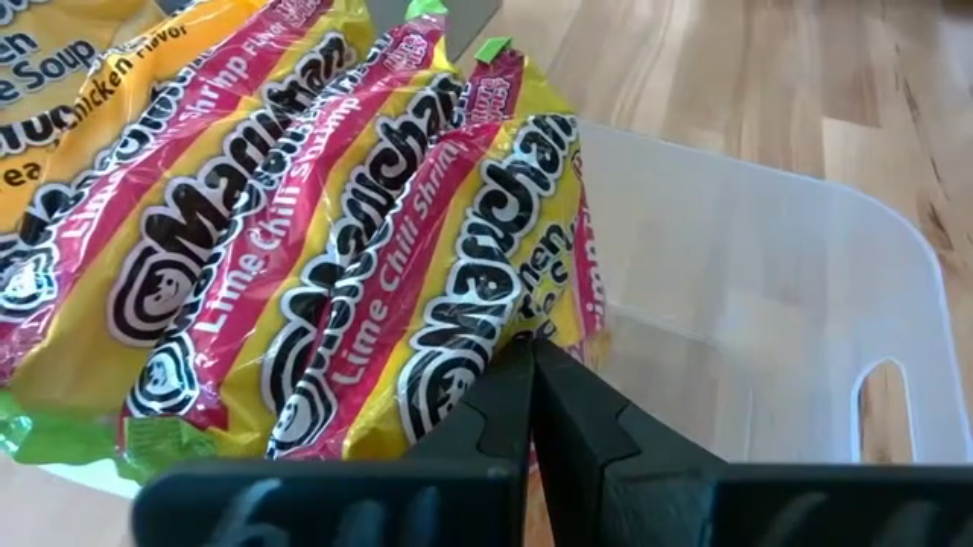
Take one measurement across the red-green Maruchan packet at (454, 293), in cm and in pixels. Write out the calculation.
True size ≈ 3.2 cm
Edge pixels: (372, 240), (515, 333)
Size in pixels = √((515 − 372)² + (333 − 240)²) = 171 px
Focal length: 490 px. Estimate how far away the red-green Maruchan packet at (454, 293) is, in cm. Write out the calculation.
Depth = focal length × true size ÷ size in pixels = 490 × 3.2 ÷ 171 = 9.2 cm
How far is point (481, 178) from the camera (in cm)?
10.1
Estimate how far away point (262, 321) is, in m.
0.090
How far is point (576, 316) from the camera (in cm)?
11.2
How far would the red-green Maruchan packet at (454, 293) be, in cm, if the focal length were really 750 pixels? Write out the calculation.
Depth = focal length × true size ÷ size in pixels = 750 × 3.2 ÷ 171 = 14.0 cm
